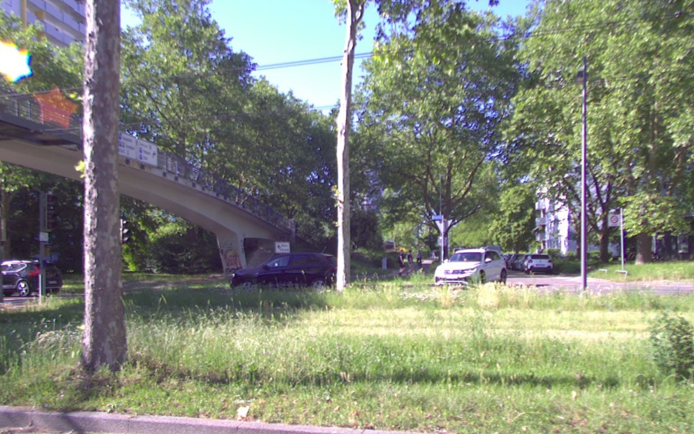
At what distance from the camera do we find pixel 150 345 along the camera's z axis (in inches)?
257

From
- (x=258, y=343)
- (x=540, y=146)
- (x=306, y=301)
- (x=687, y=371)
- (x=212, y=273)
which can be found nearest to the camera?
(x=687, y=371)

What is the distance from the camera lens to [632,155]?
37.0 metres

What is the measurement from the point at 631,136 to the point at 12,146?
111ft

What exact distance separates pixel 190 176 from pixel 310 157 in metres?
28.5

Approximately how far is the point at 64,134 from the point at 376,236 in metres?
42.3

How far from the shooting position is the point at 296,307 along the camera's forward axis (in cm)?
1489

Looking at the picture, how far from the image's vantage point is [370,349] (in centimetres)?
721

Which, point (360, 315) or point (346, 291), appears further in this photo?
point (346, 291)

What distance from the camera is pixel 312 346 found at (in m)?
7.01

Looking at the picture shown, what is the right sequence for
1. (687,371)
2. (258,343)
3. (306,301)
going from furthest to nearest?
(306,301), (258,343), (687,371)

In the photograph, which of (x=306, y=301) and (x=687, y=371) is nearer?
(x=687, y=371)

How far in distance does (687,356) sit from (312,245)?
1747 inches

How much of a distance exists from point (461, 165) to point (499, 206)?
2013cm

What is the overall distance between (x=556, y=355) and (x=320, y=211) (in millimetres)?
46732

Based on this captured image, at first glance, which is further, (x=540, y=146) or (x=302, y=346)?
(x=540, y=146)

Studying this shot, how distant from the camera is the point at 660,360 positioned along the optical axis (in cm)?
642

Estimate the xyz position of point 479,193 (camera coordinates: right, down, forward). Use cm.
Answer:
(1688, -278, 7638)

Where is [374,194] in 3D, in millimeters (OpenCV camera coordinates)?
(2498, -2007, 54743)

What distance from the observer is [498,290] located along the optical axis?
14.1 meters

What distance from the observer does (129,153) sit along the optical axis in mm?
24440

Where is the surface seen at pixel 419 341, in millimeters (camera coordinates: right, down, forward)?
(969, 1622, 7799)

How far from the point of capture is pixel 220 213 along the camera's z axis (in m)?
38.4
